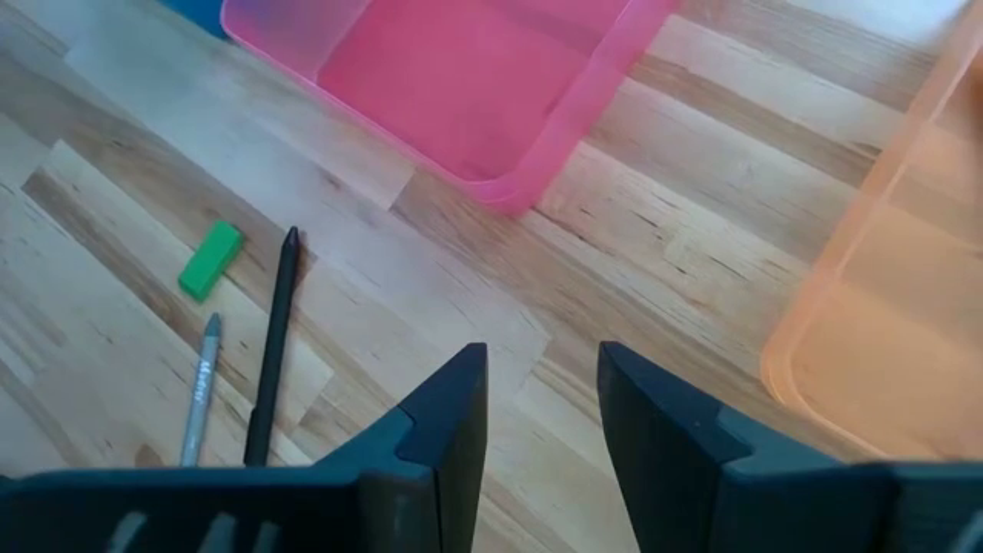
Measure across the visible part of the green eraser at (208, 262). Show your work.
Physical span ≈ 4.7 cm
Edge pixels: (189, 293), (233, 226)
Apparent span = √((233 - 189)² + (293 - 226)²) = 80 px
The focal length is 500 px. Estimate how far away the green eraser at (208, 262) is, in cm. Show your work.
Distance = focal length · physical span / apparent span = 500 · 4.7 / 80 = 29.4 cm
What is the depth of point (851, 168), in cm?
23.9
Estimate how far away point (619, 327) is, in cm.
24.7
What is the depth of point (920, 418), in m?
0.213
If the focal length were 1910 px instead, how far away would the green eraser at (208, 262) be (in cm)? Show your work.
Distance = focal length · physical span / apparent span = 1910 · 4.7 / 80 = 112.2 cm
